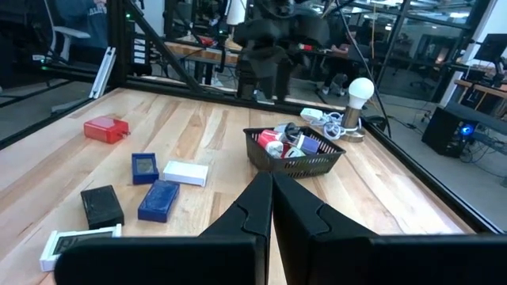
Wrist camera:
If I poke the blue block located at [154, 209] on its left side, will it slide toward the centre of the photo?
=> yes
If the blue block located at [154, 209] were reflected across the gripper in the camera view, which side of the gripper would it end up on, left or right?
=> right
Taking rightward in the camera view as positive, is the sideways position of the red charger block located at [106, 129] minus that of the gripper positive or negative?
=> negative
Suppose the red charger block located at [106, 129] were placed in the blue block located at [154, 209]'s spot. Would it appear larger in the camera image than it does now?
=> yes
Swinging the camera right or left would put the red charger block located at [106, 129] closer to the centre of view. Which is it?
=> left
